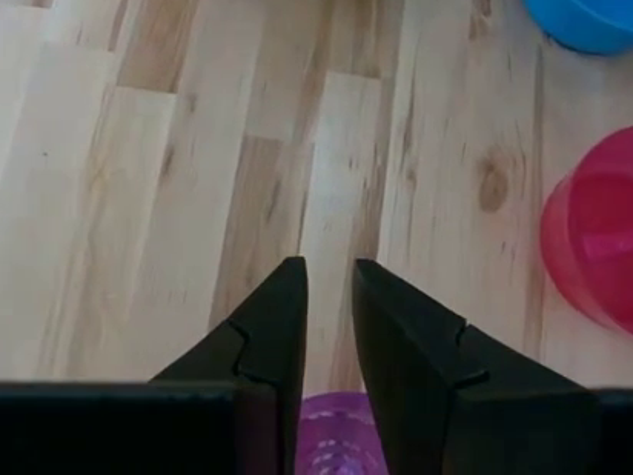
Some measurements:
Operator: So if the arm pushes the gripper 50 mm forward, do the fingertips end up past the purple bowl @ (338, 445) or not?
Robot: no
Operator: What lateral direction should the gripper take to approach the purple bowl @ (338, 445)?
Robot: right
